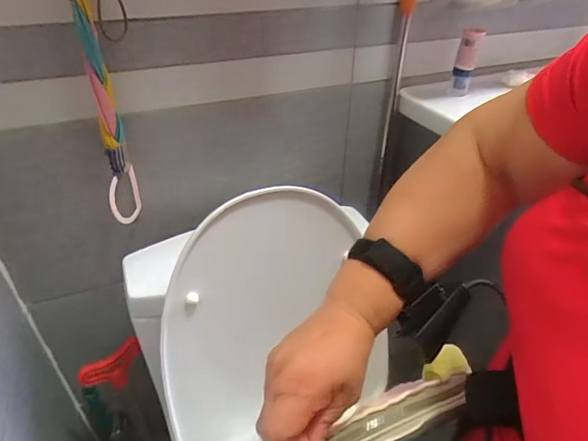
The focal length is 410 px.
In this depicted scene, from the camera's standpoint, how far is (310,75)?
0.667 m

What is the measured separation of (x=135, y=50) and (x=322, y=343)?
0.451 meters

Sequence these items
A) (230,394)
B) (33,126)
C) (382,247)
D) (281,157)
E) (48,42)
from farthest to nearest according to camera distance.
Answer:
1. (281,157)
2. (230,394)
3. (33,126)
4. (48,42)
5. (382,247)

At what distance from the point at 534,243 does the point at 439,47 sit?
1.915 ft

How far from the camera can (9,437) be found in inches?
21.53

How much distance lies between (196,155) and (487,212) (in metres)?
0.478

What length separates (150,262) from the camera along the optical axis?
0.631 metres

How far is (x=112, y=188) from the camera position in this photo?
0.604 m

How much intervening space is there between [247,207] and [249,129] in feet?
0.611

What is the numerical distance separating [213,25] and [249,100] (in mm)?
123

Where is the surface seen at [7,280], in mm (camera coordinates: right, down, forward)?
(-447, 94, 652)

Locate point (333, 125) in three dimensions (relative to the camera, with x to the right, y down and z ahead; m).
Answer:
(0.072, -0.172, 0.746)

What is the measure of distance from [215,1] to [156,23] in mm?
356

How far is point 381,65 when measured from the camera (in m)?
0.712

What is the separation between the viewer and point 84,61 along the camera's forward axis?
0.517m

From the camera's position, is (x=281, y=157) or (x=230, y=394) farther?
(x=281, y=157)

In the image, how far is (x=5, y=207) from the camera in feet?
1.947

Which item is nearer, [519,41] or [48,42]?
[48,42]

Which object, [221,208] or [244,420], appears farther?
[244,420]

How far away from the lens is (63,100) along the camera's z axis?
551 millimetres

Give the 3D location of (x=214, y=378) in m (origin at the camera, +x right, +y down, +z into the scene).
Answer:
(-0.126, 0.252, 0.656)

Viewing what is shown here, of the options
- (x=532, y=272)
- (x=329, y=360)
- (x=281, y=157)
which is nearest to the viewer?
(x=532, y=272)

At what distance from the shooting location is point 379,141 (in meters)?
0.794
